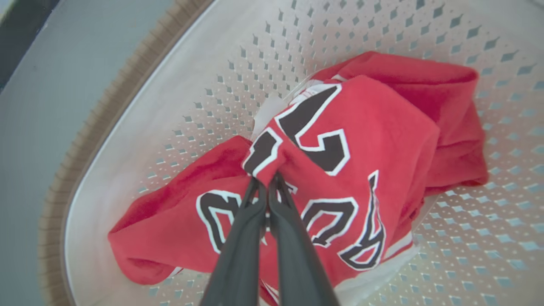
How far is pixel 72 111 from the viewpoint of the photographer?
32.3 cm

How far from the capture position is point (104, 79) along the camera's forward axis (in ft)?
1.05

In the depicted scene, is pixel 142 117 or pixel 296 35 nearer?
pixel 142 117

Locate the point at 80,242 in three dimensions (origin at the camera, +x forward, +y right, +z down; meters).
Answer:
(0.138, -0.133, 0.056)

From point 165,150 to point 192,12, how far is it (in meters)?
0.11

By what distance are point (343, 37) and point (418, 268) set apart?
199 millimetres

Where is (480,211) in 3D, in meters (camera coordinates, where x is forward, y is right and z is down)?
(0.137, 0.146, 0.035)

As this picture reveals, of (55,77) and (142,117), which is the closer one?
(142,117)

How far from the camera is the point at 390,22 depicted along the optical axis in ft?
0.48

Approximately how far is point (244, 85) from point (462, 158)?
0.20 metres

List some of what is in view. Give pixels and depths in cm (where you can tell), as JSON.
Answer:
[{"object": "basket", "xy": [191, 77], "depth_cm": 15.6}, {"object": "jersey", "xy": [382, 140]}]

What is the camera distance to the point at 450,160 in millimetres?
160

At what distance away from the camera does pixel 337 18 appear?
6.56 inches

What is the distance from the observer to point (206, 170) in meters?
0.20

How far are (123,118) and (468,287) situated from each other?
0.782 ft

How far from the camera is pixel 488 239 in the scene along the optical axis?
0.12 meters

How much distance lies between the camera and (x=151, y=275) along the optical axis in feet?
0.52

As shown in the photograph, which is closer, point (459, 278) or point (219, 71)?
point (459, 278)
